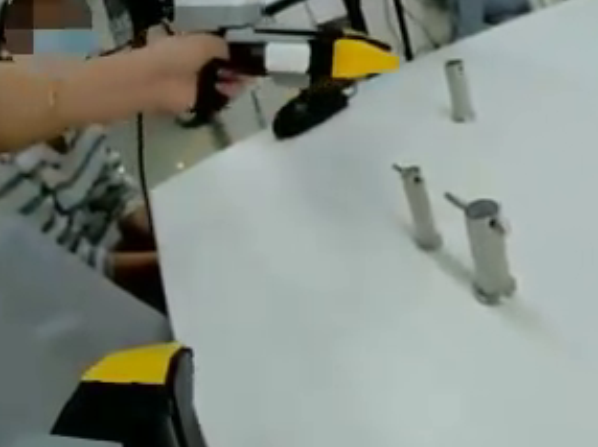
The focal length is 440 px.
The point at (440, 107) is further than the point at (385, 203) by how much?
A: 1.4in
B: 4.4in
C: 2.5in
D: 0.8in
B: 4.4in
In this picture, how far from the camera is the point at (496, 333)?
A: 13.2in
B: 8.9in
B: 8.9in
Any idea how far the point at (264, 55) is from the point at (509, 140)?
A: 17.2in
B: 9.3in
B: 9.3in
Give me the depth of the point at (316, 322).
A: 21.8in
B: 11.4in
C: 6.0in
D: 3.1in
B: 11.4in
